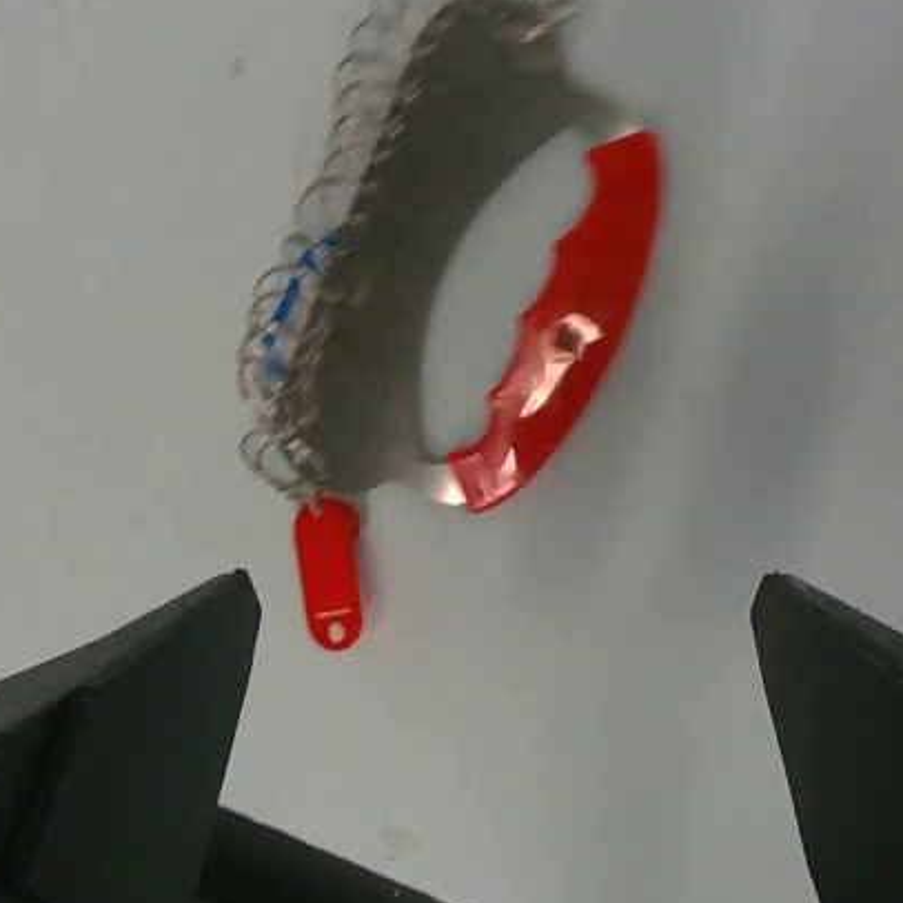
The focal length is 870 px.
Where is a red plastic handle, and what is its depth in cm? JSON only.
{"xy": [577, 320], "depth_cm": 24.9}
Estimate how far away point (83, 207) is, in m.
0.288
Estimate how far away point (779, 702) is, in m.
0.138
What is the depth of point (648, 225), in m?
0.239
